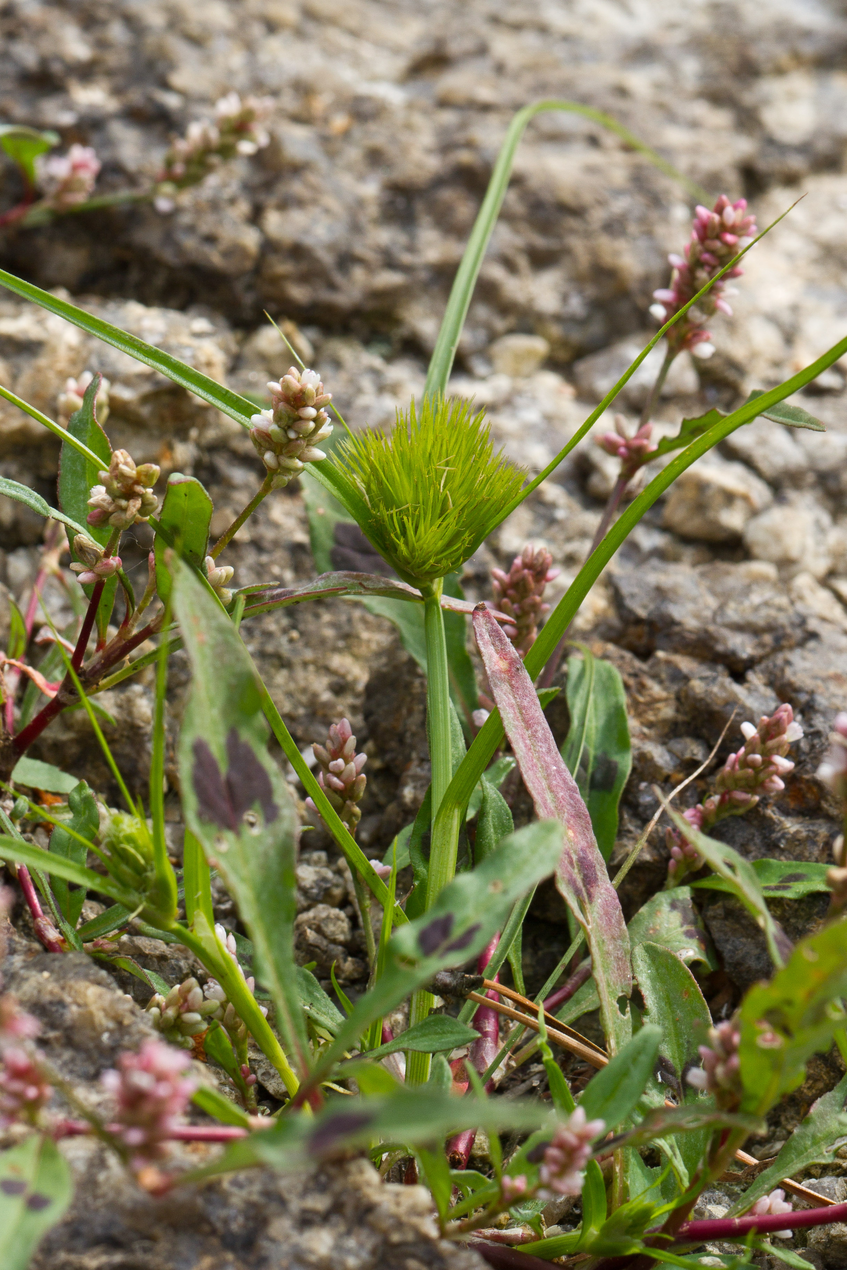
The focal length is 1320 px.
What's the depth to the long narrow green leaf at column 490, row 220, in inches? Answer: 8.0 inches.
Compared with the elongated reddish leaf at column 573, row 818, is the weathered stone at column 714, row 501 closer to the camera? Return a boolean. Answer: False
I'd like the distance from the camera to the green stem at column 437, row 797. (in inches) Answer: 6.1 inches.
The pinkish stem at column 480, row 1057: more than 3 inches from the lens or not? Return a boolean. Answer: True
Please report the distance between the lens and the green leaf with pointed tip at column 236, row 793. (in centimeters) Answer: 13.3 centimeters.
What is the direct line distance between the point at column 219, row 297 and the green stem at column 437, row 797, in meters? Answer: 0.126 meters.
